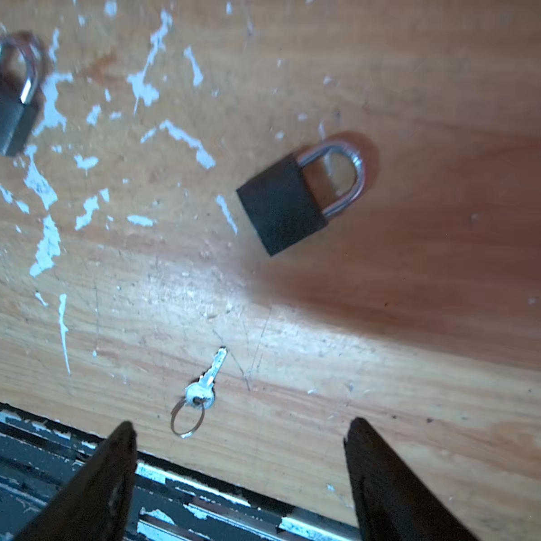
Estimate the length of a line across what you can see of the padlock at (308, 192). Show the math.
True size ≈ 3.1 cm
Endpoints: (287, 155), (326, 225)
Size in the image = √((326 - 287)² + (225 - 155)²) = 80 px
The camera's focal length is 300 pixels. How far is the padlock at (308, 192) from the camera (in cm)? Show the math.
Distance = focal length × true size / size in the image = 300 × 3.1 / 80 = 11.6 cm
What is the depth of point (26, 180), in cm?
17.0
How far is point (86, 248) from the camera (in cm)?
17.0
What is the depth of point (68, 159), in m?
0.160
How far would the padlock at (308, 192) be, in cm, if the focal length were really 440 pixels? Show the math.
Distance = focal length × true size / size in the image = 440 × 3.1 / 80 = 17.1 cm
